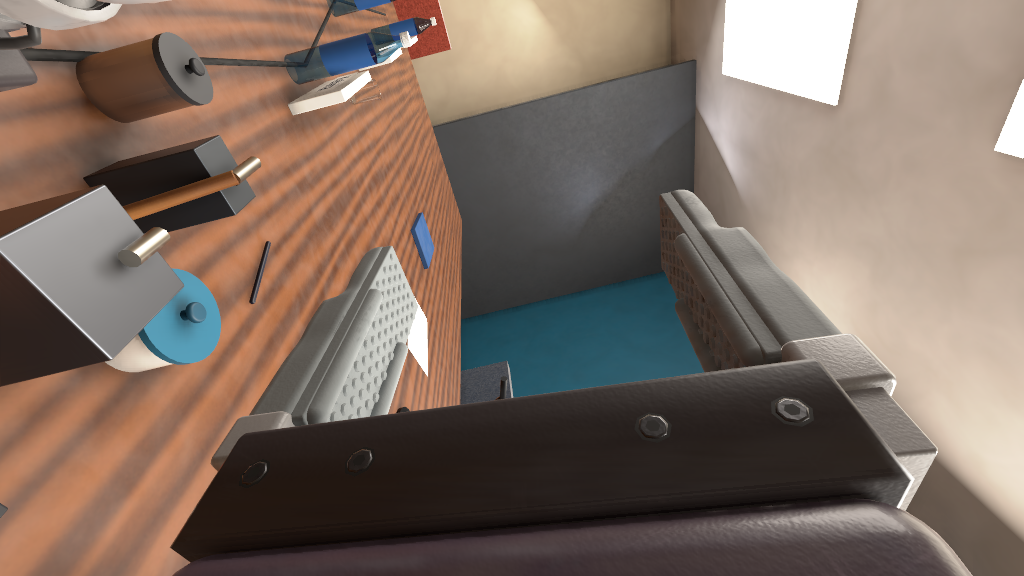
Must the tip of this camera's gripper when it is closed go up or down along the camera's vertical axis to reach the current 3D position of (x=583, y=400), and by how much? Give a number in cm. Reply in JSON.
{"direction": "down", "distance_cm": 2.9}

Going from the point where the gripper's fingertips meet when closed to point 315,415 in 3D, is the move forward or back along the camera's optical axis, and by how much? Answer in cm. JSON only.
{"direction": "back", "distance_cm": 6.1}

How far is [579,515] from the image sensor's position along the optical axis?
52 millimetres

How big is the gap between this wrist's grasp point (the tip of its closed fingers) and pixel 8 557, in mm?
494

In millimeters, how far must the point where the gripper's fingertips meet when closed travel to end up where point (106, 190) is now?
379

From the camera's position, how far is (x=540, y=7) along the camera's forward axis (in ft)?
13.513

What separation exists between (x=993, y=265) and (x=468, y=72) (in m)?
4.121

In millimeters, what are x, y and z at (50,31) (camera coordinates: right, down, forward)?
(-505, -281, 472)

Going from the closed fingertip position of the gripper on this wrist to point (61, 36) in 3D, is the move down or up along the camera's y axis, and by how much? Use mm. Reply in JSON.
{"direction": "up", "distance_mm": 270}

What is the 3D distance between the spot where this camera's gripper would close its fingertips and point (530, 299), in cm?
513.0

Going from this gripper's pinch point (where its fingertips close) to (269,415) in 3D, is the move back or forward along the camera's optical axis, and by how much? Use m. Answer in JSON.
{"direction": "back", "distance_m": 0.063}

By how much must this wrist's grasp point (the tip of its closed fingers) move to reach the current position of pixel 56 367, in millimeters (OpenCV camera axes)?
(-334, 69, 158)

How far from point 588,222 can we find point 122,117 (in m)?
4.476

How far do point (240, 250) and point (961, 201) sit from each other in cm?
275.6

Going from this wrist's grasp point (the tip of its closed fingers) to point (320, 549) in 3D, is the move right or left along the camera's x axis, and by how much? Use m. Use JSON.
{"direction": "left", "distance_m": 0.030}

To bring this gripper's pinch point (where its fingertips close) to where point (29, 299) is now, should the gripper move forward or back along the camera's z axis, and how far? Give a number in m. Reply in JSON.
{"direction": "forward", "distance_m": 0.126}

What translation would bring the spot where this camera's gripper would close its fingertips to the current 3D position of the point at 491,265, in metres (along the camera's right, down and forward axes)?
(-0.241, -0.247, 4.805)

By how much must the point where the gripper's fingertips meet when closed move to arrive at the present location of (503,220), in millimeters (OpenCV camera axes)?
(-97, -718, 4509)

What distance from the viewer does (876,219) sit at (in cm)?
240.1

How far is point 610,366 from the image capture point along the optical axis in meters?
4.218
